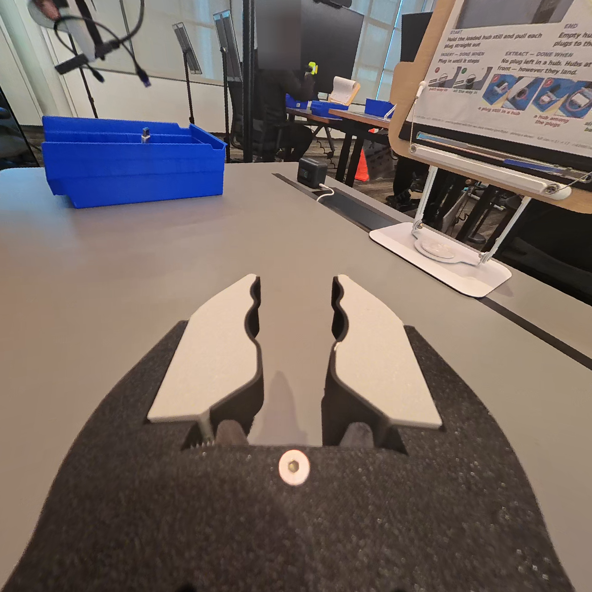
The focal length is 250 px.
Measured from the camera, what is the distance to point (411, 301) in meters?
0.353

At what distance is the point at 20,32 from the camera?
111.85 inches

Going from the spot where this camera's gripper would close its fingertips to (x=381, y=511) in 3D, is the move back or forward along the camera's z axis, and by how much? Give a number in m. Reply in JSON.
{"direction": "back", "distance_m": 0.100}

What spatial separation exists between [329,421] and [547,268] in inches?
45.54

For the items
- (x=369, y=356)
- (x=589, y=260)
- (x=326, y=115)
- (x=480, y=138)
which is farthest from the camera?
(x=326, y=115)

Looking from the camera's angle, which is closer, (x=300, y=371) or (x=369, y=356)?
(x=369, y=356)

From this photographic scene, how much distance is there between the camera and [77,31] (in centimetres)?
34.3

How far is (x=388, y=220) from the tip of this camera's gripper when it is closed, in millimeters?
508

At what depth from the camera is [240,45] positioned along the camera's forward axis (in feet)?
13.057

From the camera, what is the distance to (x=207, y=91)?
422.0 cm

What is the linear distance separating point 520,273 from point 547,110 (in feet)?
0.884

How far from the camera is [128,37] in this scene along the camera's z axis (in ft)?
1.504

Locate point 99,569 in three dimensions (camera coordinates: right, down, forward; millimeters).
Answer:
(-29, 41, 37)

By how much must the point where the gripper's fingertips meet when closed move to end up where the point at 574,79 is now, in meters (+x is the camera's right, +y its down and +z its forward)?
(0.305, -0.228, 0.129)

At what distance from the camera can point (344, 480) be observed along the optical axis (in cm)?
4.7

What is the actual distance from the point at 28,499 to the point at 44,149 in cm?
43.6

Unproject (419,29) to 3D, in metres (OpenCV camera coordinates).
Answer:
(0.742, -1.602, 1.492)

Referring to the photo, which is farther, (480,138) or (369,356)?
(480,138)

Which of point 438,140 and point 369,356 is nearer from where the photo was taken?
point 369,356

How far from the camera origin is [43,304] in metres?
0.264

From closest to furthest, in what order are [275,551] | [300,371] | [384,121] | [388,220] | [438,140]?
1. [275,551]
2. [300,371]
3. [438,140]
4. [388,220]
5. [384,121]

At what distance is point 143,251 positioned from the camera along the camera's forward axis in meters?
0.360

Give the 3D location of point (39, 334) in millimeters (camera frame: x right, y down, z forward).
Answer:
(-244, 36, 237)

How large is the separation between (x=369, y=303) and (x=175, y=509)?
0.282ft

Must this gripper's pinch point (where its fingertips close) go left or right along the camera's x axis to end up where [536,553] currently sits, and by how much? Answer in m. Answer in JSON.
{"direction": "right", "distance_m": 0.041}

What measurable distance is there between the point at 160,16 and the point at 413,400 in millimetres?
5585

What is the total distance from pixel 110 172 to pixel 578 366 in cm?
71.9
